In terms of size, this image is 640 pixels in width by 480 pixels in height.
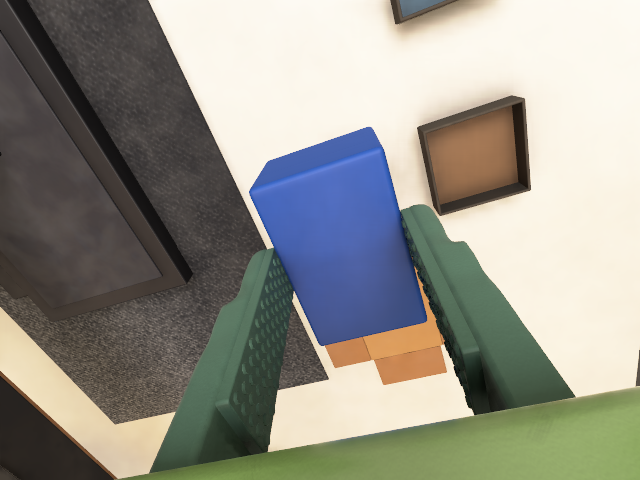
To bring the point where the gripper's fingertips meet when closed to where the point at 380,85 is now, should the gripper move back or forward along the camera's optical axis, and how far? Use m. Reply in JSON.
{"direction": "forward", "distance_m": 0.177}

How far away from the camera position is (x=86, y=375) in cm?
52.3

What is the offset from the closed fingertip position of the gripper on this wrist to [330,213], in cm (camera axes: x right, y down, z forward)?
(-0.6, -1.0, -2.0)

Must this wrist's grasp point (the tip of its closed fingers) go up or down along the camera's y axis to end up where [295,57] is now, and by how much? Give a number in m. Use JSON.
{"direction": "up", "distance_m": 0.167}

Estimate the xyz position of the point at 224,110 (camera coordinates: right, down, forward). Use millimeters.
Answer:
(-94, -127, 338)

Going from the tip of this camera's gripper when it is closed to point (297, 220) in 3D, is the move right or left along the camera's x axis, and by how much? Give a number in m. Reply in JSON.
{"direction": "left", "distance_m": 0.018}

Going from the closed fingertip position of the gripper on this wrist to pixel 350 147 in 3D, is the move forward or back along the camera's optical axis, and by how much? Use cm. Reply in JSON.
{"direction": "back", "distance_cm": 2.0}

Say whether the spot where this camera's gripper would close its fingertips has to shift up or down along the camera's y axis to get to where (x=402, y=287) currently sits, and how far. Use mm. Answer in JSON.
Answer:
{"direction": "down", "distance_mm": 19}

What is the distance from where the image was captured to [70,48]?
31.4 cm

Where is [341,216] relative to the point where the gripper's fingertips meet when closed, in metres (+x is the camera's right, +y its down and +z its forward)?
(-0.002, -0.009, -0.020)

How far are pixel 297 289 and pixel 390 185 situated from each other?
0.185 ft

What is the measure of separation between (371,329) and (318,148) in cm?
8.1

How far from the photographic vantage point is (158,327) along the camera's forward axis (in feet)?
1.549

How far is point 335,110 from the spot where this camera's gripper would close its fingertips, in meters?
0.227

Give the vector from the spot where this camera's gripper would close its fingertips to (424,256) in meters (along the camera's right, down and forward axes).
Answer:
(0.020, 0.005, -0.049)

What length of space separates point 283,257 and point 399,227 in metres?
0.046

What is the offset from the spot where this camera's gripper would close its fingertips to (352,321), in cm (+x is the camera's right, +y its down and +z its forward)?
(0.4, 3.5, 0.3)

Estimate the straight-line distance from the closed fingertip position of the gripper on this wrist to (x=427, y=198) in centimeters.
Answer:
25.6

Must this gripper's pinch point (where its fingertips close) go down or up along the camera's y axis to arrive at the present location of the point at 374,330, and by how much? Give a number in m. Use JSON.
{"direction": "down", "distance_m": 0.040}

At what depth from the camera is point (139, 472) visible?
65.2 cm
